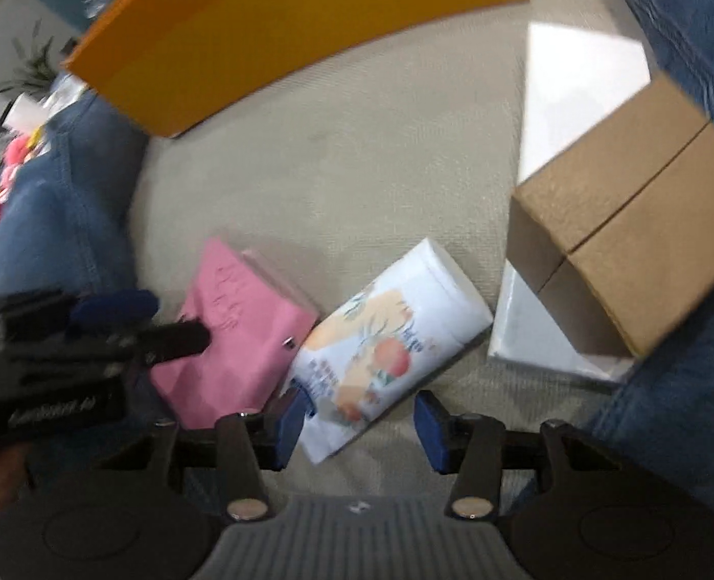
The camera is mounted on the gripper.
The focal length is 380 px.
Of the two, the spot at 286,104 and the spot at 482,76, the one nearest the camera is the spot at 482,76.
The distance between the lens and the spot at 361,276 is 17.7cm.
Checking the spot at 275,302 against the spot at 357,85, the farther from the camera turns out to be the spot at 357,85.
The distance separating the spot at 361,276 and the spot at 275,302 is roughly 4.2cm.
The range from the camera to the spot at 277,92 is 23.3cm.
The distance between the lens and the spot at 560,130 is 12.4cm.
